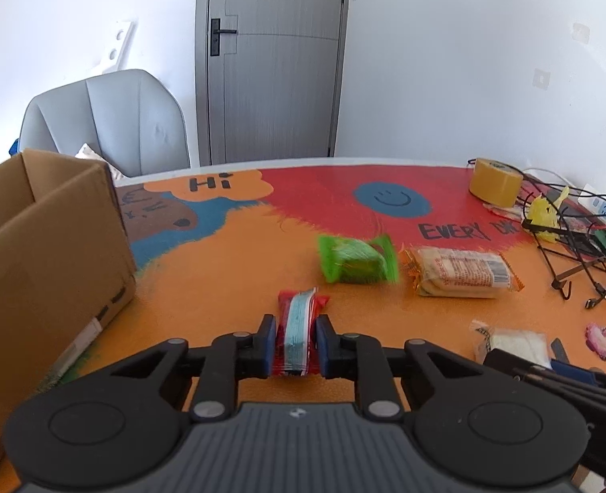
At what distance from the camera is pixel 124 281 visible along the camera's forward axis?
6.19 inches

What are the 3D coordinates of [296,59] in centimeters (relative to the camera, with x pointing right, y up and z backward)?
(-2.9, 105.3, -144.3)

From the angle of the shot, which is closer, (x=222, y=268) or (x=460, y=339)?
(x=460, y=339)

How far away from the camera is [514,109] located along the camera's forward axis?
58.9cm

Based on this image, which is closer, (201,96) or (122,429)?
(122,429)

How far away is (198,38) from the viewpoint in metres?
1.221

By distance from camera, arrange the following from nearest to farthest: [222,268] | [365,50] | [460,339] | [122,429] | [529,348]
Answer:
[122,429], [529,348], [460,339], [222,268], [365,50]

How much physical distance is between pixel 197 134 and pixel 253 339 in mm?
1684

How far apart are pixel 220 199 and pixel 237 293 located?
0.137 m

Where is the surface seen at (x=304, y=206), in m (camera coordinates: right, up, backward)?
(0.002, 0.040, -0.296)

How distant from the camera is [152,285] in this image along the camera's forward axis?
191 millimetres

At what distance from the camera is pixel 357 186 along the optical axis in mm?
344

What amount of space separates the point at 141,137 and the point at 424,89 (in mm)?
960

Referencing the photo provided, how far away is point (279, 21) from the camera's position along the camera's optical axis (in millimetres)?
1284

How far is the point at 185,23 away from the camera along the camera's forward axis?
1142 mm

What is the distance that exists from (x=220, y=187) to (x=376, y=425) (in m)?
0.306

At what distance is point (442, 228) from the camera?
0.283m
